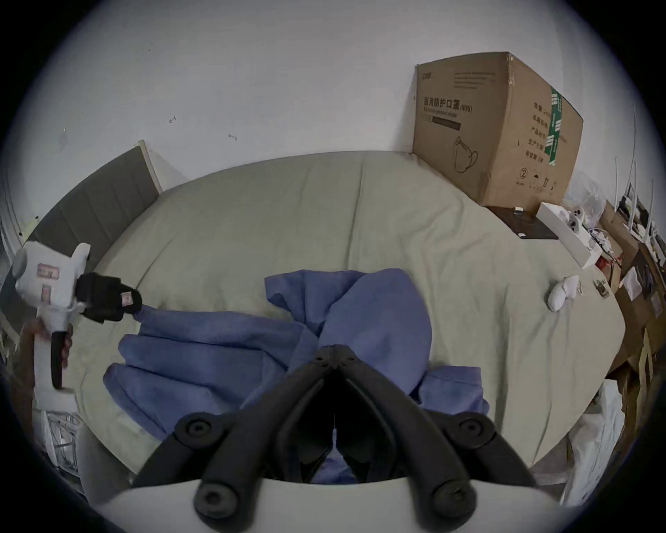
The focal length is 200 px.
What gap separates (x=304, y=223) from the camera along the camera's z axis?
41.4 centimetres

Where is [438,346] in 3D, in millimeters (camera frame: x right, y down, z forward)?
(132, 100, 212)

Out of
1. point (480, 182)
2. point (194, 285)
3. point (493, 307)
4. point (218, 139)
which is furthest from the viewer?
point (218, 139)

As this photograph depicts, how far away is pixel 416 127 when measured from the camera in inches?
30.11

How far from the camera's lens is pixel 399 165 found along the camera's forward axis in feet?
2.255

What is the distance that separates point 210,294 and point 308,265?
0.177 m

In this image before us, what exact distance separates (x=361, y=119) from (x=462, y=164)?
1.747ft

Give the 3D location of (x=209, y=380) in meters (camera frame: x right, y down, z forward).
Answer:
(-0.146, 0.135, 0.179)

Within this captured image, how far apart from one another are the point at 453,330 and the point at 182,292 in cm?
44.9

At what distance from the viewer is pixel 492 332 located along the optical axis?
8.28 inches

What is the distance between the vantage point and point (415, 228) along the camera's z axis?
0.380m

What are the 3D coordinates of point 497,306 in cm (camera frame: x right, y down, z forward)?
(26.1, 6.2, 23.7)

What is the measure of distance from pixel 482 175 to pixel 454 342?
52.0cm

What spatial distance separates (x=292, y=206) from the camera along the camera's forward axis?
47.3 cm

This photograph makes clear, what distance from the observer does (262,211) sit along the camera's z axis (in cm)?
46.9

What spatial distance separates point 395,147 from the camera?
872mm

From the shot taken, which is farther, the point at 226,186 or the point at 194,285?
the point at 226,186

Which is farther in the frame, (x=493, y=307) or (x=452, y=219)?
(x=452, y=219)

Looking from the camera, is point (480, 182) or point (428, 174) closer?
point (480, 182)

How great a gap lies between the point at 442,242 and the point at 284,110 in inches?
35.01

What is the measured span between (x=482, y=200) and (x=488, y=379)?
0.519m

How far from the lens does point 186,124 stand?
0.649 m

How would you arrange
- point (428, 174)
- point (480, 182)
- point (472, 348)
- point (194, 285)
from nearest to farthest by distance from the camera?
point (472, 348) → point (194, 285) → point (480, 182) → point (428, 174)
